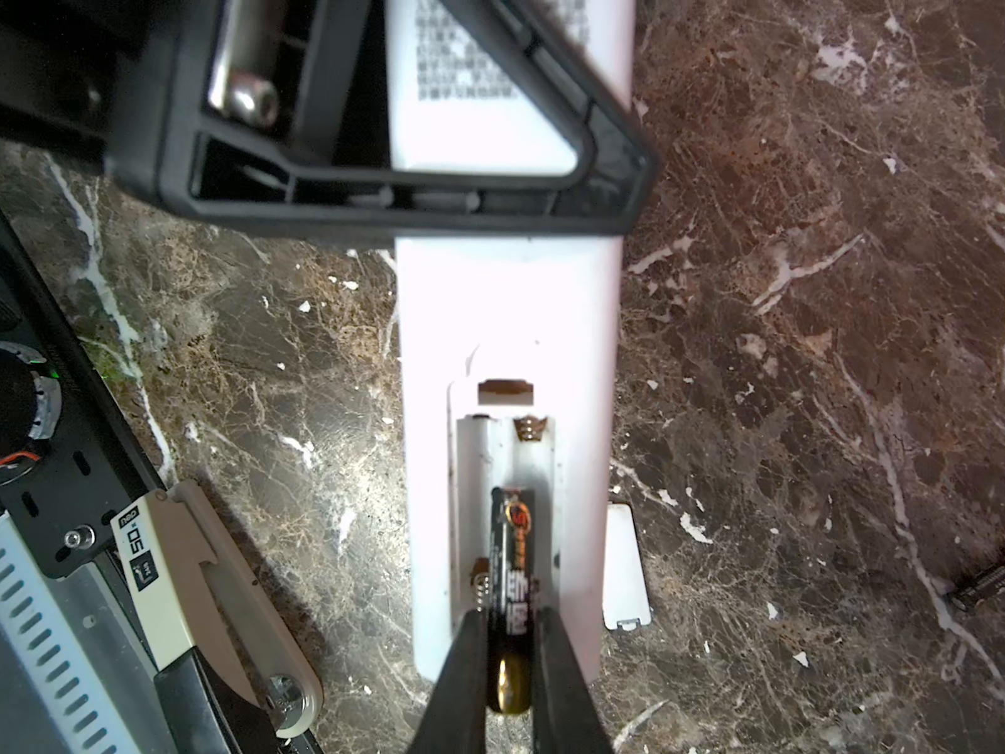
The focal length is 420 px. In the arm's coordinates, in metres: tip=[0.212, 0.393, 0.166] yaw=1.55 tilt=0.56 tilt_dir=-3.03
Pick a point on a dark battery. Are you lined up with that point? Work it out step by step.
Dark battery: pixel (509, 655)
Going straight down, the gripper lands at: (501, 633)
Offset right in the image ~ 0.002 m
Offset up in the image ~ -0.001 m
Image right, in the arm's axes = (cos(yaw), sin(yaw)) = (cos(1.55), sin(1.55)) = (0.021, 1.000)
Image up, in the arm's axes = (-sin(yaw), cos(yaw)) = (-1.000, 0.021)
Move = offset right * image right + offset up * image up = 0.002 * (0.021, 1.000) + (-0.001) * (-1.000, 0.021) = (0.001, 0.002) m
Goal = tip + move = (0.212, 0.393) + (0.001, 0.002) = (0.213, 0.395) m
Distance to move = sqrt(0.001**2 + 0.002**2) = 0.002 m
Lined up (within 0.02 m)? 0.002 < 0.02, so yes
